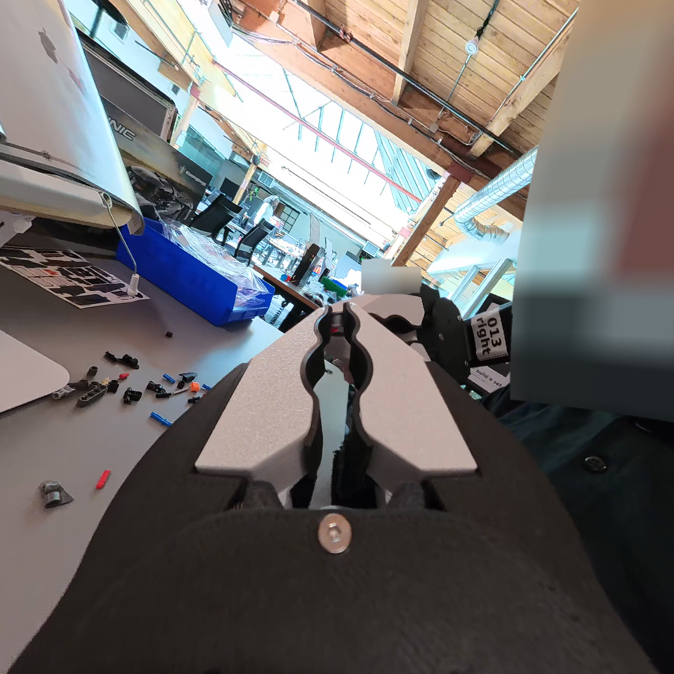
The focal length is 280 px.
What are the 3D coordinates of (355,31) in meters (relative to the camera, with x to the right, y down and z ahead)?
(0.220, -3.714, 3.437)

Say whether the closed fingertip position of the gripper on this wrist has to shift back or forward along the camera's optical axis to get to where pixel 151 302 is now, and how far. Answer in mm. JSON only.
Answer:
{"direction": "forward", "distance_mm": 371}

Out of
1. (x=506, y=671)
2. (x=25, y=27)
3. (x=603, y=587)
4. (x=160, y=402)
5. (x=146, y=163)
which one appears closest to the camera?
(x=506, y=671)

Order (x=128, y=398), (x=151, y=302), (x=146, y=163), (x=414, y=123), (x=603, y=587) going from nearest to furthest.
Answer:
(x=603, y=587) < (x=128, y=398) < (x=151, y=302) < (x=146, y=163) < (x=414, y=123)

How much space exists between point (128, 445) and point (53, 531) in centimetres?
8.3

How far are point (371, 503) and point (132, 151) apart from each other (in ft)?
2.417

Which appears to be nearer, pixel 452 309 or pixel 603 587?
pixel 603 587

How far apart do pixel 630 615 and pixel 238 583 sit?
0.228 meters

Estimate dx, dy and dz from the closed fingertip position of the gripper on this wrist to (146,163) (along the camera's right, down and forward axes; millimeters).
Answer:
(-388, -338, 425)

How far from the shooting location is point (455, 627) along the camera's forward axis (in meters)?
0.039

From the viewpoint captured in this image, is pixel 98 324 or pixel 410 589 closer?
pixel 410 589

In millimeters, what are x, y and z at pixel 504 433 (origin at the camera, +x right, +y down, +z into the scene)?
(42, 24, 71)

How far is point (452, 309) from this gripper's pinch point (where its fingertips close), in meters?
0.138

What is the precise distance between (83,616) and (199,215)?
8.623 ft

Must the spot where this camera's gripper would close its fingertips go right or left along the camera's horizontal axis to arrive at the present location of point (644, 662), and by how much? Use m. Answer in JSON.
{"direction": "right", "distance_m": 0.043}

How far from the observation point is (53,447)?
0.725ft

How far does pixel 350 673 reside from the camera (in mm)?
36

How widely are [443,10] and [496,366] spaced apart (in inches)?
140.73

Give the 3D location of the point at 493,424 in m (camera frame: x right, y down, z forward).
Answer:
(0.040, 0.023, 0.073)

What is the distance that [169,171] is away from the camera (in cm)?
62.3

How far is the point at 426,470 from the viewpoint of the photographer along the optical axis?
0.063 meters

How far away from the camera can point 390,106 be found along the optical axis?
3793 millimetres

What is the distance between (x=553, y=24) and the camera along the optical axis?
7.255 ft

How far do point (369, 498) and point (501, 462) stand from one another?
331 millimetres

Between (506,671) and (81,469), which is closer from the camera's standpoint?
(506,671)

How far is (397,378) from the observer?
88 mm

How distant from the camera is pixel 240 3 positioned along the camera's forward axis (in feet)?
12.115
